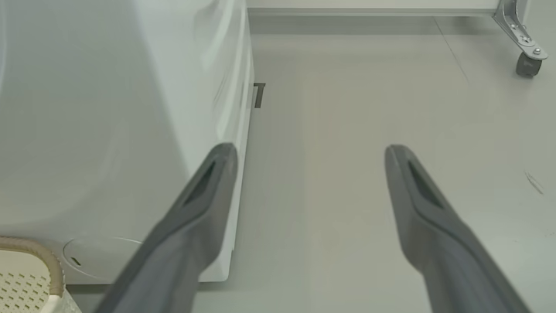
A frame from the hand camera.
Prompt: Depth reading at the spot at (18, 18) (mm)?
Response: 224 millimeters

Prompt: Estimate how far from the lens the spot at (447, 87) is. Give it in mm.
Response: 764 millimeters

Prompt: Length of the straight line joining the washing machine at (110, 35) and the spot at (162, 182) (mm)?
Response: 135 millimeters

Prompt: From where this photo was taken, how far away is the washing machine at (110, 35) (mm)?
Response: 232 millimeters

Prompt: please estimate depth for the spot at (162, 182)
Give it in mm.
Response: 328 millimeters

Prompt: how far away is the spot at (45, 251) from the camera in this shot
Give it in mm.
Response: 357 millimeters

